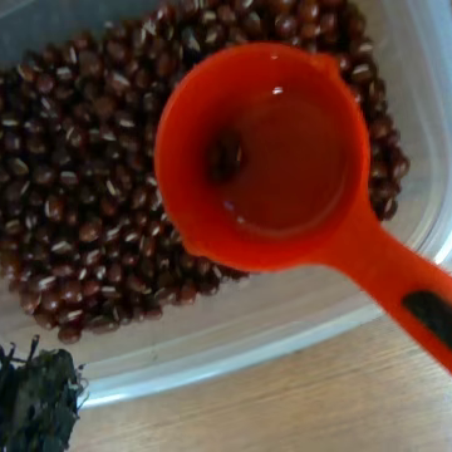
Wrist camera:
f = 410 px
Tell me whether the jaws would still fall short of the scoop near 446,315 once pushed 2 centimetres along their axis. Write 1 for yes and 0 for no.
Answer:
0
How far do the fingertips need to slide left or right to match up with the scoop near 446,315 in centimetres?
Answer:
From here, 4.0 centimetres to the right.
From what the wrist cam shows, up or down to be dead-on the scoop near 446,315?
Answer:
Direction: up.
